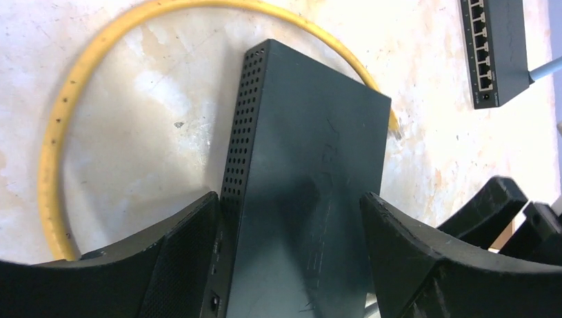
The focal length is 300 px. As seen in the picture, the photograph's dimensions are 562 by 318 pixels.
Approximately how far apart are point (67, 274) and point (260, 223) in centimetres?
9.7

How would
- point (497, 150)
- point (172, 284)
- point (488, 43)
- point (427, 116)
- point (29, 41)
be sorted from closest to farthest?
point (172, 284) < point (29, 41) < point (427, 116) < point (488, 43) < point (497, 150)

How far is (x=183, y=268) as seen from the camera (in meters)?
0.101

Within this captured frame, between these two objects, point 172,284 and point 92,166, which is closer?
point 172,284

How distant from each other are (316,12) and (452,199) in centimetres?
23.7

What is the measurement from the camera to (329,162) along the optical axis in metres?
0.166

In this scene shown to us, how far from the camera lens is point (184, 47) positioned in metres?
0.145

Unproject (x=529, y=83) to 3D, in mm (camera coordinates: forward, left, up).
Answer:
(365, -315, 95)

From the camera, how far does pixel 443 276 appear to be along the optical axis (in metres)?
0.069

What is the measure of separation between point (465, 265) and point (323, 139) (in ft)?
0.358

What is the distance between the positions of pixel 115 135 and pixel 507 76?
0.382m

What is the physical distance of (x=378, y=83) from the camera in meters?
0.230

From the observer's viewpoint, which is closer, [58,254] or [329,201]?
[58,254]

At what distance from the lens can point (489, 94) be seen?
31.2 centimetres

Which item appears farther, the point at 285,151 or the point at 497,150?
the point at 497,150

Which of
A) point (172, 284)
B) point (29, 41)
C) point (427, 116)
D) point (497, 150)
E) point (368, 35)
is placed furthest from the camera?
point (497, 150)

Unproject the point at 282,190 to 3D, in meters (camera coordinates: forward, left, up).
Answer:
(0.149, -0.001, -0.016)

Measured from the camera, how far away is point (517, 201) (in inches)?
6.09

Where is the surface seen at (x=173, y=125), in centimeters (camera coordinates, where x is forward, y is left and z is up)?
(14.3, 5.1, 1.6)

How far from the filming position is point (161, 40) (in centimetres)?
13.9

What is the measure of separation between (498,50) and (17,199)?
39.8 cm

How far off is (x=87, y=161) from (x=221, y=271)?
7.5 cm

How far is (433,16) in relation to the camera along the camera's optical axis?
0.275 m
